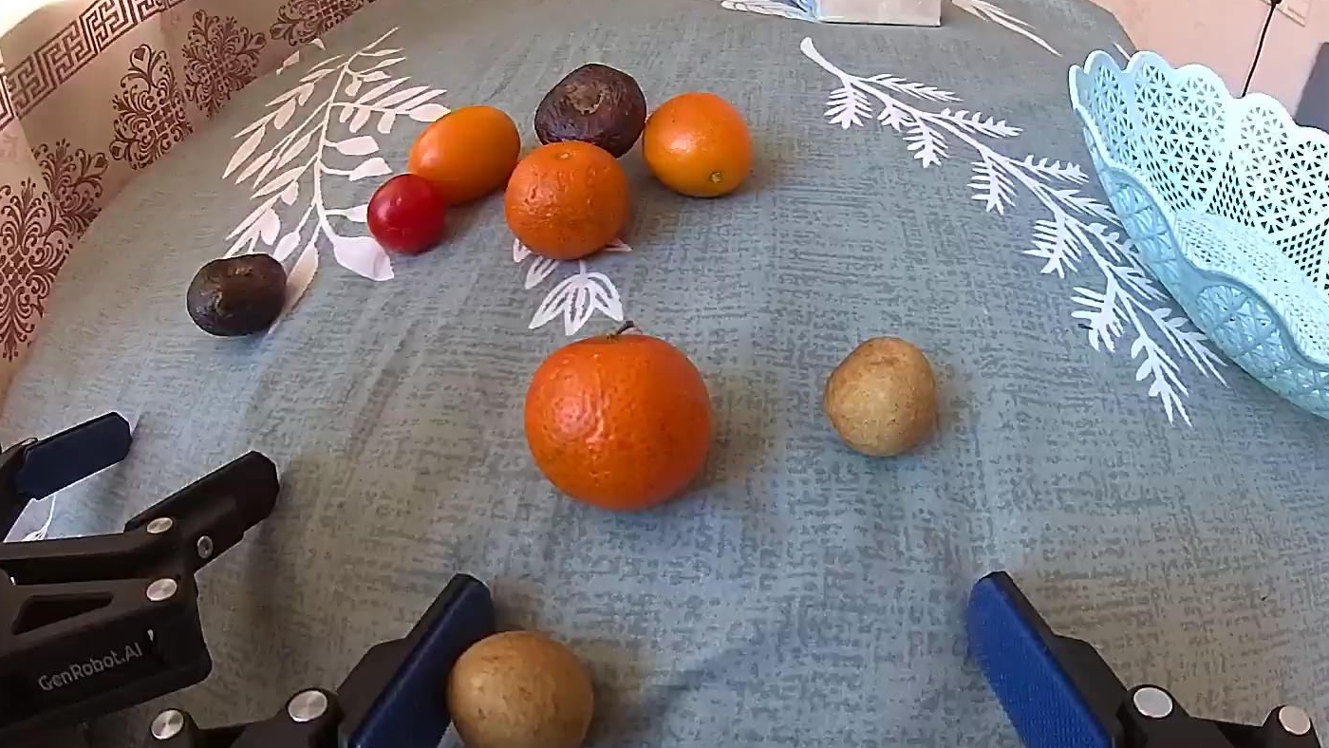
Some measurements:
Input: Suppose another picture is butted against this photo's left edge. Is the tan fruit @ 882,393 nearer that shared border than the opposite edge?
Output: No
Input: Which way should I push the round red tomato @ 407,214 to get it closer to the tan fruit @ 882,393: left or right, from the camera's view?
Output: Right
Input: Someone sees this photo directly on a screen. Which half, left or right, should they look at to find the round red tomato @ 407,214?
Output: Left
